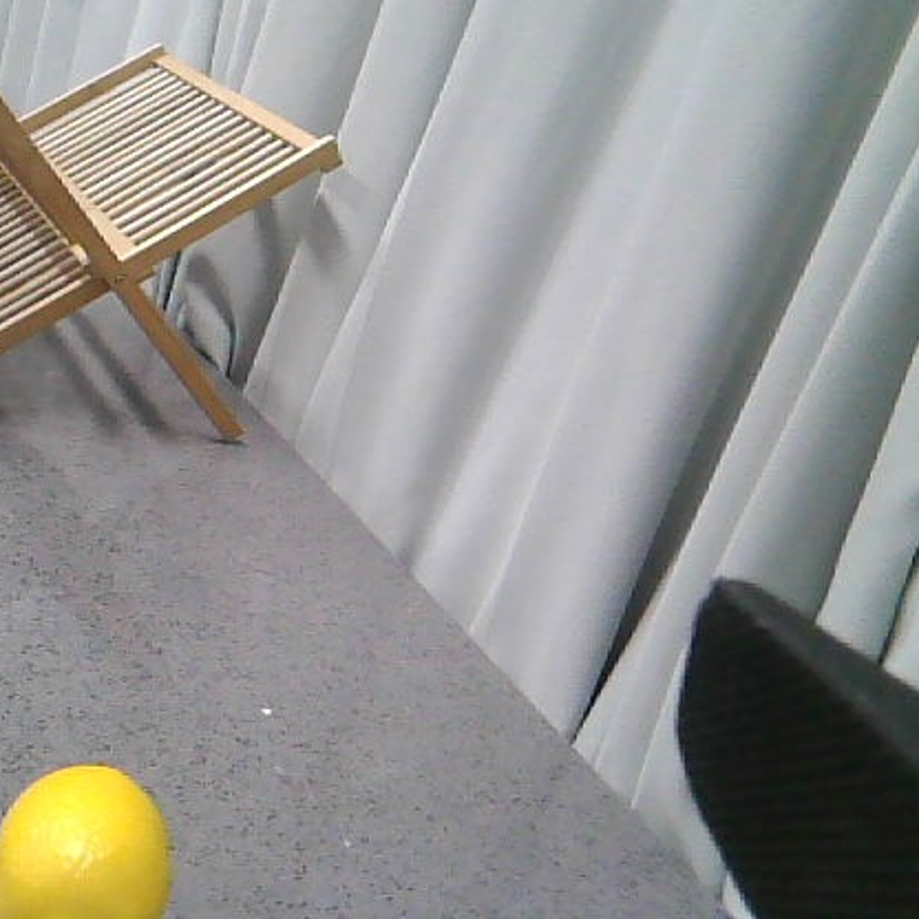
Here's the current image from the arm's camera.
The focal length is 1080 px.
Input: how far the lemon from gripper fingers
Report lengths in inches.
Output: 11
